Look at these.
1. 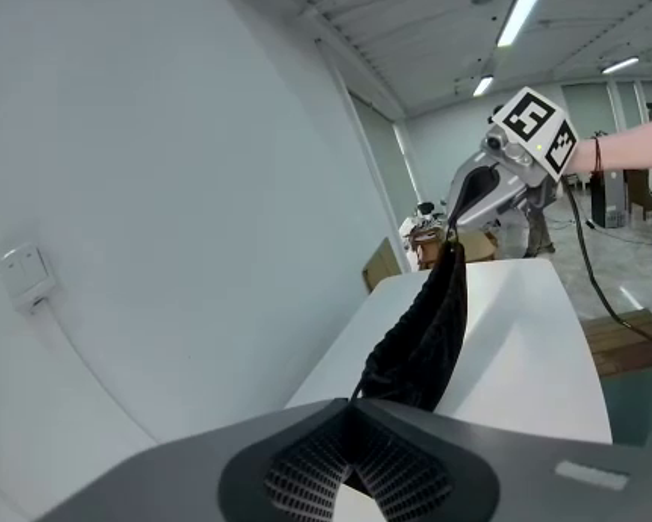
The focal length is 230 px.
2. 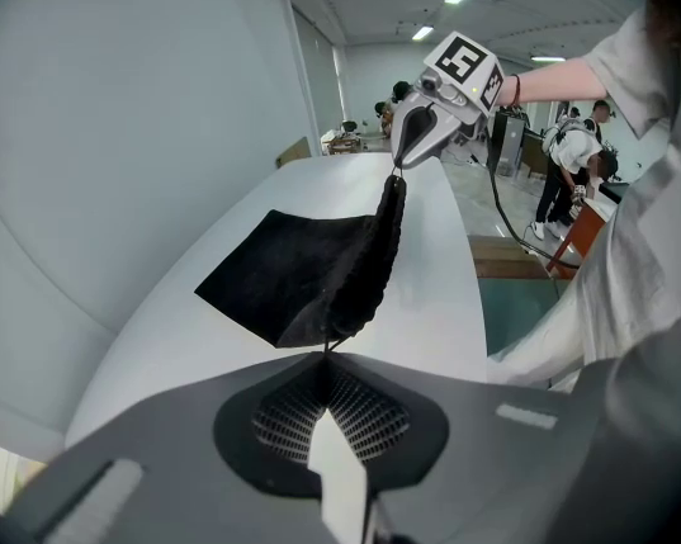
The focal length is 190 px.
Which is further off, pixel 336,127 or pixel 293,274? pixel 336,127
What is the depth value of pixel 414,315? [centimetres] 24.6
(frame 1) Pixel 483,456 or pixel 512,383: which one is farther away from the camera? pixel 512,383
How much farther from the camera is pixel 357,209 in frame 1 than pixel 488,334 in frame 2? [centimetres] 44.0
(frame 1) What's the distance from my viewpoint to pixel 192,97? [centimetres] 56.8
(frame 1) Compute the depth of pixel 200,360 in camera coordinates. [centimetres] 46.0
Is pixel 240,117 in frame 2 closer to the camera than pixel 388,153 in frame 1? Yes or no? Yes.
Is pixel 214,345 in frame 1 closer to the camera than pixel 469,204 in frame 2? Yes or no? Yes.
